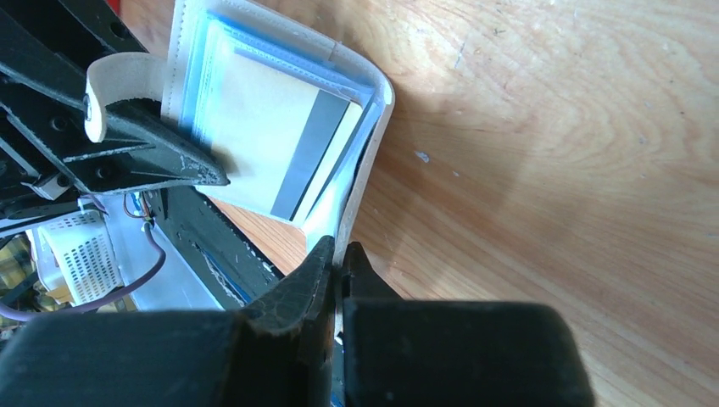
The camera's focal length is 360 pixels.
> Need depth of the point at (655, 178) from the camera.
around 9.4cm
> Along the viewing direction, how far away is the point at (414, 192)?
around 15.3cm
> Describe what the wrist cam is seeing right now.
Black gripper jaws at the bottom of the frame are closed on the edge of a whitish holder with clear plastic sleeves, with a pale card with a dark stripe in it. Behind it is a light wood-grain surface, with black robot hardware on the left. A white perforated object and a purple cable show at the lower left.
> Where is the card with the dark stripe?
in a clear plastic sleeve
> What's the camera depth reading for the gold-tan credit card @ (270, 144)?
around 16.4cm
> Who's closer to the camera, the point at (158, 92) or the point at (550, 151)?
the point at (550, 151)
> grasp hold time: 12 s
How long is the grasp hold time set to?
The grasp hold time is 12 s.
